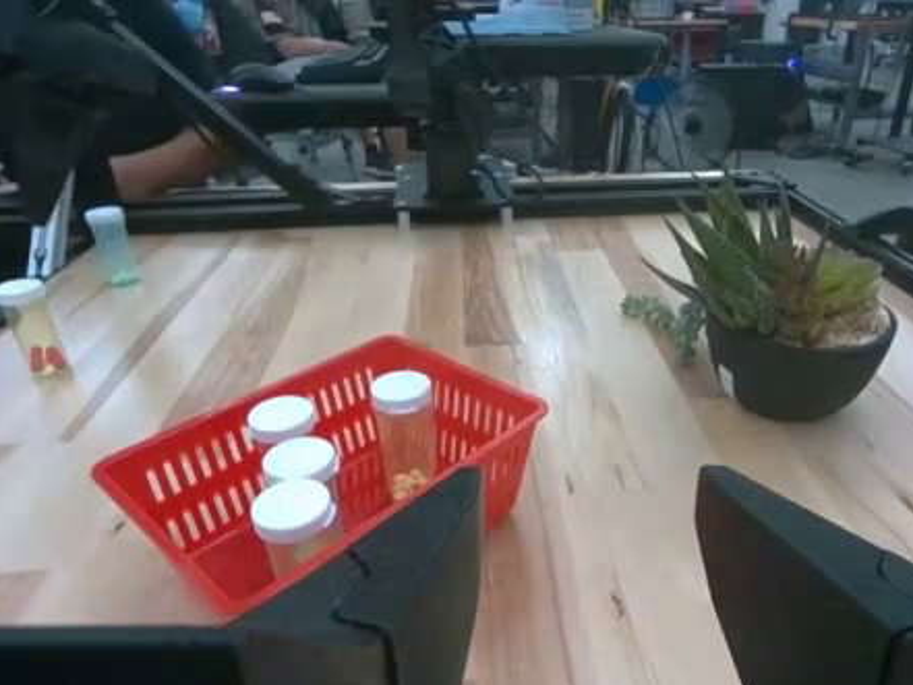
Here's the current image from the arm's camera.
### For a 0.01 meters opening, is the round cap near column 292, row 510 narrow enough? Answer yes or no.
no

